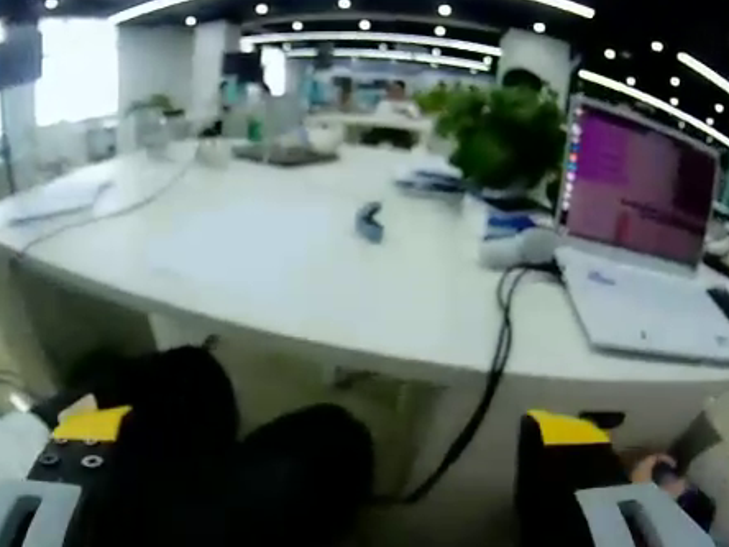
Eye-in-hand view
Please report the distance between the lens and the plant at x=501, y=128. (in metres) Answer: Approximately 0.554 metres
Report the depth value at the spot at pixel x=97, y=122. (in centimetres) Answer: Approximately 338.4 centimetres
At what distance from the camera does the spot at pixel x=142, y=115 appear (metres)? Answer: Approximately 3.162 metres
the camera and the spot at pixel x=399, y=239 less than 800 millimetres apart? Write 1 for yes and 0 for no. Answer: 1
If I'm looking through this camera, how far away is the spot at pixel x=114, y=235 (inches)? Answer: Approximately 17.9 inches
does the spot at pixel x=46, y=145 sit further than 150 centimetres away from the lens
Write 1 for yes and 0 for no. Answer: 1
